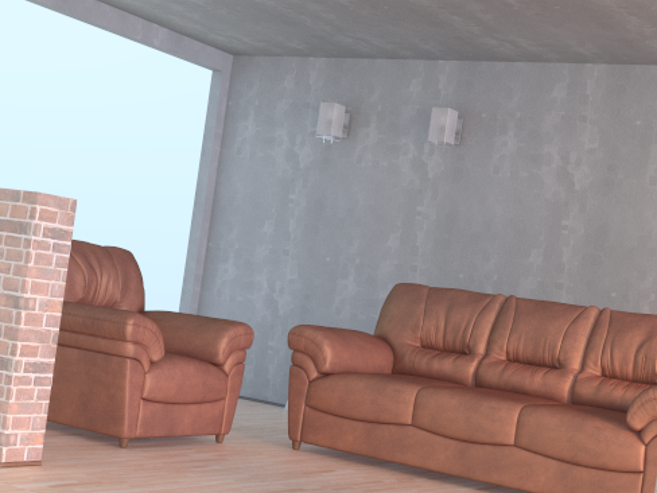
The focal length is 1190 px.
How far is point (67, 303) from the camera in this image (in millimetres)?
5655

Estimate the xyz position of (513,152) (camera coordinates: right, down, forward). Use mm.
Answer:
(1182, -597, 7601)

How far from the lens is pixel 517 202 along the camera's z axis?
7.54 m

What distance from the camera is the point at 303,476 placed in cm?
536

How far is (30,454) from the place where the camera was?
4.72 metres

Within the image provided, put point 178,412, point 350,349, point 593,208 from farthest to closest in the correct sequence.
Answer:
point 593,208 > point 350,349 > point 178,412

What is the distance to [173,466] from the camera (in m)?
5.15

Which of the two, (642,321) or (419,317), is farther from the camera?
(419,317)

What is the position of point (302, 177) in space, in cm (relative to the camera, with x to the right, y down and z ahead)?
(-18, -49, 850)

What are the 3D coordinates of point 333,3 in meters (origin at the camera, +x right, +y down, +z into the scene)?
(0.03, -1.38, 6.90)

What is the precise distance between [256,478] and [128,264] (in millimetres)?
1736

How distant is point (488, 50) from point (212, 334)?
2702 millimetres

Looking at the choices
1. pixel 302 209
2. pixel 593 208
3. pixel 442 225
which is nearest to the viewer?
pixel 593 208

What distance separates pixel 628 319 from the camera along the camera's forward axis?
6087mm

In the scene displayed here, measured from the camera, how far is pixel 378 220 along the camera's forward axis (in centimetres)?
811

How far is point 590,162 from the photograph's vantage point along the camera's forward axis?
7302mm

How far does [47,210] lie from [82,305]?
3.33 ft

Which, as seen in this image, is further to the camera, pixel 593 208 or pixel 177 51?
pixel 177 51

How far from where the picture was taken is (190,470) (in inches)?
201

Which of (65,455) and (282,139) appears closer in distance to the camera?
(65,455)

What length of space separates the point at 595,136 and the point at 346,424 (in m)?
2.56

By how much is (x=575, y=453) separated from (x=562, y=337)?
100cm

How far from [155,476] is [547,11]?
10.5 feet
